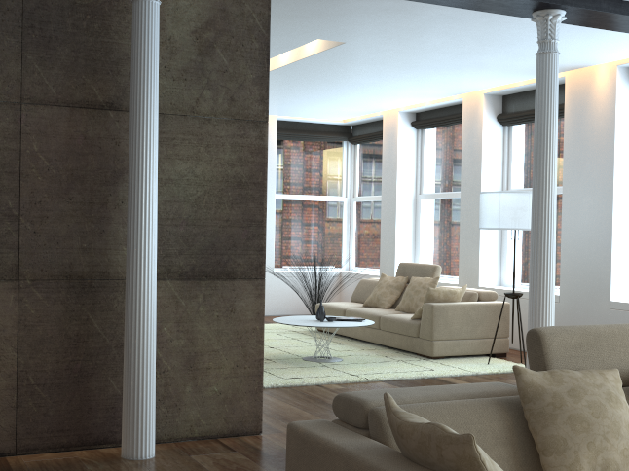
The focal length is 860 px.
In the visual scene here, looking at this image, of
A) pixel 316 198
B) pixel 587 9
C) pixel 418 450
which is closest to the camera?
pixel 418 450

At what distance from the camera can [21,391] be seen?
482cm

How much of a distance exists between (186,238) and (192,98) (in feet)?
2.82

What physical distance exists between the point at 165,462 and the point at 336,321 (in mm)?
4026

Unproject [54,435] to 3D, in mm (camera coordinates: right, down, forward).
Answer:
(-1506, 1158, 4903)

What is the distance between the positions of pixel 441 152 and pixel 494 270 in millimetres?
2035

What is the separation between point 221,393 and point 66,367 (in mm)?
994

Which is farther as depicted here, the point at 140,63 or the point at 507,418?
the point at 140,63

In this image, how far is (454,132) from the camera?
38.3 ft

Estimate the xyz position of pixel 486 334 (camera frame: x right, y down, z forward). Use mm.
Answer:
(1799, 1039, 9198)

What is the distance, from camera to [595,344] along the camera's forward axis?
3642 mm

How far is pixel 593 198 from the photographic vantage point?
898cm

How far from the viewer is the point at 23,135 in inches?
189

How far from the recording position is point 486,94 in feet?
34.7

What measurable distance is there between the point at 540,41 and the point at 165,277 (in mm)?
3158

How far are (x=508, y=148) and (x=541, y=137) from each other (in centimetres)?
456

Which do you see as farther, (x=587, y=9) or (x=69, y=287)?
(x=587, y=9)

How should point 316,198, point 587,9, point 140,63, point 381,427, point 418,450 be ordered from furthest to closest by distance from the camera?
1. point 316,198
2. point 587,9
3. point 140,63
4. point 381,427
5. point 418,450

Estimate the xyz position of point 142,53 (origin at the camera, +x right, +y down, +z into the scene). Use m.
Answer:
(-0.97, -1.03, 4.82)

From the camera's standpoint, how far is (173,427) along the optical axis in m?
5.24

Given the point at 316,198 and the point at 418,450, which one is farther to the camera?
the point at 316,198

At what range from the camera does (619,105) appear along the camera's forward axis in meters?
8.77

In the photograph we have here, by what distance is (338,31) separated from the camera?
7321 mm
